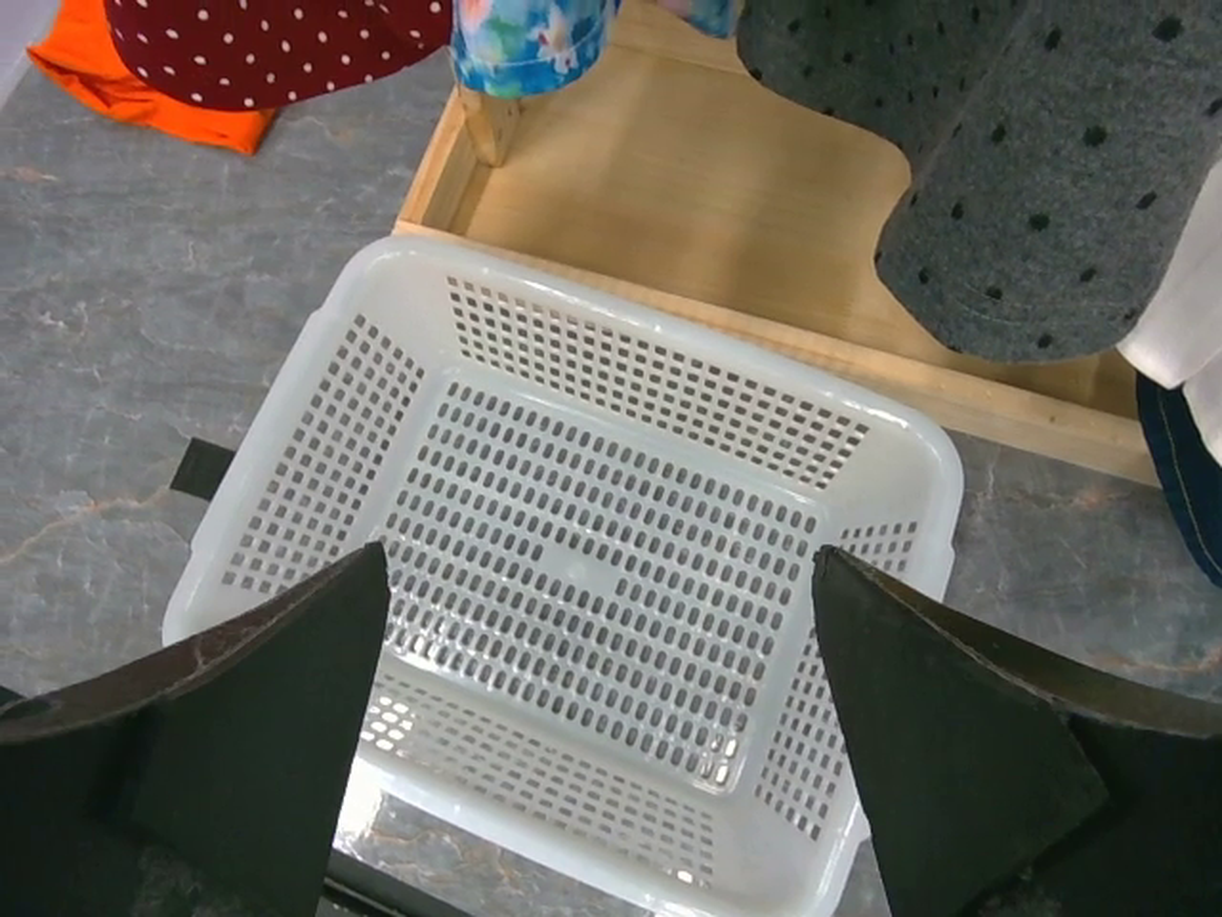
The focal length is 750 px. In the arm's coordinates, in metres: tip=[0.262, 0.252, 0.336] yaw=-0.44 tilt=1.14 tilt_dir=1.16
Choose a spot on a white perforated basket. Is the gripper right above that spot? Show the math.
White perforated basket: at (600, 486)
Going straight down, the gripper lands at: (635, 635)
Gap right in the picture: about -0.021 m
Gap up in the picture: about 0.092 m
Picture right, in the arm's axes = (cos(yaw), sin(yaw)) = (cos(-0.44), sin(-0.44)) = (0.905, -0.426)
Picture up, in the arm's axes = (-sin(yaw), cos(yaw)) = (0.426, 0.905)
Move = gap right * picture right + gap up * picture up = -0.021 * (0.905, -0.426) + 0.092 * (0.426, 0.905) = (0.020, 0.092) m
Goal = tip + move = (0.262, 0.252) + (0.020, 0.092) = (0.282, 0.344) m
Distance to move = sqrt(0.020^2 + 0.092^2) = 0.094 m
Lined up (within 0.02 m)? 0.094 >= 0.02, so no
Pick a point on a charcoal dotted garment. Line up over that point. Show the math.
Charcoal dotted garment: at (1054, 123)
Going straight down, the gripper lands at: (635, 635)
Gap right in the picture: about 0.103 m
Gap up in the picture: about 0.096 m
Picture right, in the arm's axes = (cos(yaw), sin(yaw)) = (cos(-0.44), sin(-0.44)) = (0.905, -0.426)
Picture up, in the arm's axes = (-sin(yaw), cos(yaw)) = (0.426, 0.905)
Move = gap right * picture right + gap up * picture up = 0.103 * (0.905, -0.426) + 0.096 * (0.426, 0.905) = (0.134, 0.043) m
Goal = tip + move = (0.262, 0.252) + (0.134, 0.043) = (0.396, 0.295) m
Distance to move = sqrt(0.134^2 + 0.043^2) = 0.141 m
Lined up before moving (within 0.02 m)? 0.141 >= 0.02, so no
